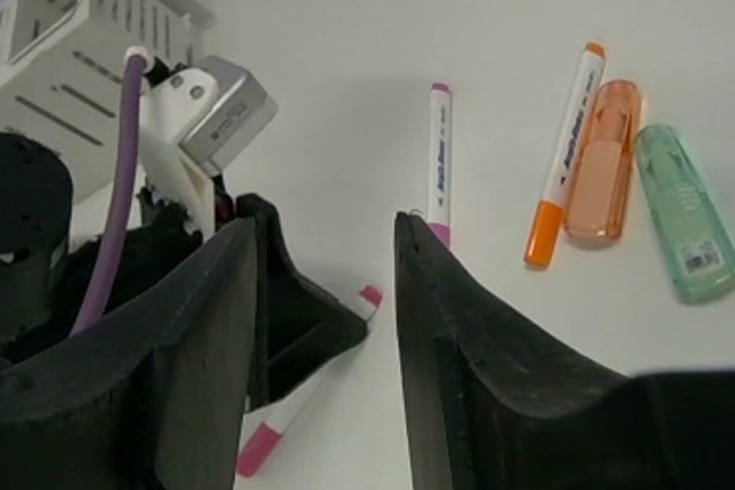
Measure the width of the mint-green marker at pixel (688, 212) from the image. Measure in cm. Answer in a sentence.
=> The estimated width of the mint-green marker at pixel (688, 212) is 2.5 cm.
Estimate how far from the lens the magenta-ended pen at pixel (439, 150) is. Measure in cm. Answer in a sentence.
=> The distance from the camera to the magenta-ended pen at pixel (439, 150) is 44.7 cm.
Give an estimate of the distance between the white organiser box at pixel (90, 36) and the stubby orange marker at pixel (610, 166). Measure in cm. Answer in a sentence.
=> The estimated distance from the stubby orange marker at pixel (610, 166) to the white organiser box at pixel (90, 36) is 35.0 cm.
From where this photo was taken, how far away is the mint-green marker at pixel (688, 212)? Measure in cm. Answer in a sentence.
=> The estimated depth of the mint-green marker at pixel (688, 212) from the camera is 33.0 cm.
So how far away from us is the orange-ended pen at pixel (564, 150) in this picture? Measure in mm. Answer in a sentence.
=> Measured from the camera, the orange-ended pen at pixel (564, 150) is 391 mm away.
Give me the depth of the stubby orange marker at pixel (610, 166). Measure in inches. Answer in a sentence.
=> The stubby orange marker at pixel (610, 166) has a depth from the camera of 14.3 in.
